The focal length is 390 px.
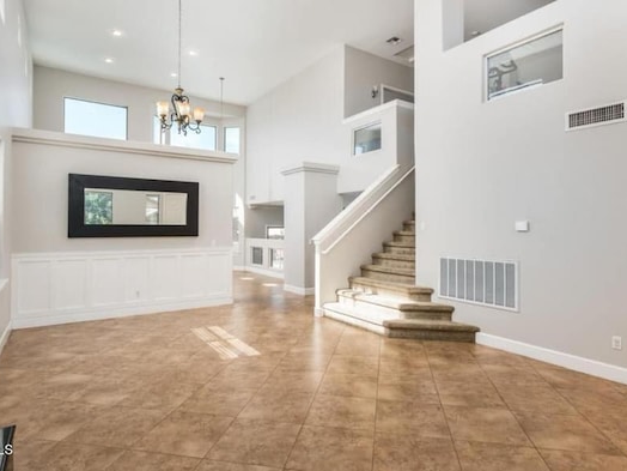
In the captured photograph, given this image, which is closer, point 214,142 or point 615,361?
point 615,361

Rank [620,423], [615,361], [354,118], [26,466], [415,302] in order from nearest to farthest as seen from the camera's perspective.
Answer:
1. [26,466]
2. [620,423]
3. [615,361]
4. [415,302]
5. [354,118]

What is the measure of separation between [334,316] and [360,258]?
121 cm

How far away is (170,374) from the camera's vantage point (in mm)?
3788

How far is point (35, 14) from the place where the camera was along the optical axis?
735 centimetres

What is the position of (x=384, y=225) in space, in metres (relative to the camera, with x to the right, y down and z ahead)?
(1.29, -0.17, 7.03)

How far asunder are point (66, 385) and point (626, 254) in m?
5.27

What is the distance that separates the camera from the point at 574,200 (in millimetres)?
3956

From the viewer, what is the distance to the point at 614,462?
7.84ft

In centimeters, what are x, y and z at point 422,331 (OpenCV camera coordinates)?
(142, 124, 503)

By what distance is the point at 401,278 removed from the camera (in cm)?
609

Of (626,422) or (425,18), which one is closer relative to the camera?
(626,422)

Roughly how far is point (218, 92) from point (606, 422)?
11.7 m

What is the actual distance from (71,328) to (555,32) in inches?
278

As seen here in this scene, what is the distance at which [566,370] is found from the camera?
12.9ft

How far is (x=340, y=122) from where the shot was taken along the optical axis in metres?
9.08

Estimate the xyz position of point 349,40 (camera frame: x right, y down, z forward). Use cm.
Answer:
(81, -433, 862)

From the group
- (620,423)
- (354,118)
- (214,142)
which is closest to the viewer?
(620,423)

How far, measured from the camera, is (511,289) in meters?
4.53

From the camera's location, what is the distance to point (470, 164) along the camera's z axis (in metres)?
4.97

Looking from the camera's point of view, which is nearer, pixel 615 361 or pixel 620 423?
pixel 620 423

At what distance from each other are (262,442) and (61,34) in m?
9.21

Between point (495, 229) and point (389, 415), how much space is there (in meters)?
2.77
